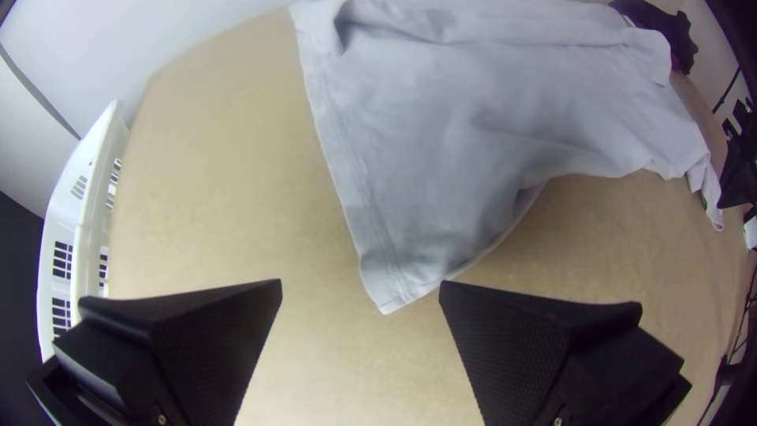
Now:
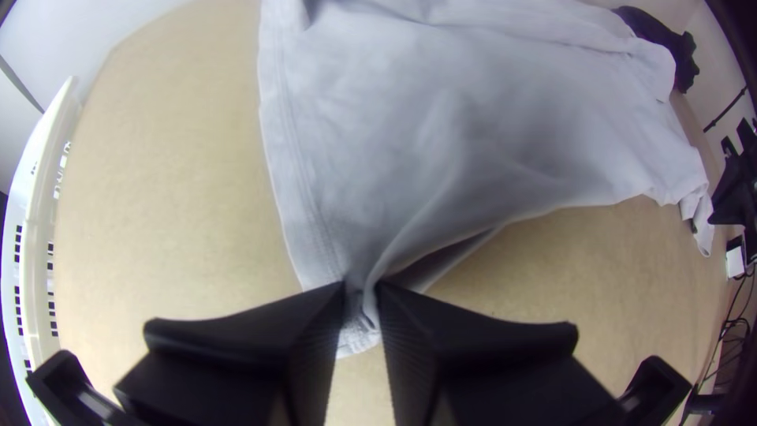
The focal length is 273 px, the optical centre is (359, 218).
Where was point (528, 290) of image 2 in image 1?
[547, 252]
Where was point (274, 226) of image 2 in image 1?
[335, 211]
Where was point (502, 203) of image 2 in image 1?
[516, 182]
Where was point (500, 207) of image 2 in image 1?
[515, 186]
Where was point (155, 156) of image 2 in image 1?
[218, 164]
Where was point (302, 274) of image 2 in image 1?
[360, 246]
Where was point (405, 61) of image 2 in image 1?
[427, 76]
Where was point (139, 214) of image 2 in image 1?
[207, 212]
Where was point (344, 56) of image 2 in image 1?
[377, 75]
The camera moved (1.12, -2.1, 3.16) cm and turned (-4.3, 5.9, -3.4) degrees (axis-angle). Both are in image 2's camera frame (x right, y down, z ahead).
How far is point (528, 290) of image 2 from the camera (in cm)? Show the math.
Same point in image 1: (547, 252)
Lens distortion: too large to triangulate
Depth: about 11.7 cm
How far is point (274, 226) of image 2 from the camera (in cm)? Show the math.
Same point in image 1: (335, 211)
Lens distortion: small
Corrected for the turn = (335, 211) rotated by (4.3, -5.9, 3.4) degrees = (307, 188)
Parallax in y = 188 - 226 = -38 px
Pixels from centre = 188 - 218 = -30 px
Depth = (focal length * move down - pixels from centre * move ahead) / parallax = (273 * (-2.1) - (-30) * 3.16) / (-38) = (-573.3 - (-94.8)) / (-38) = -478.5 / (-38) = 12.6 cm
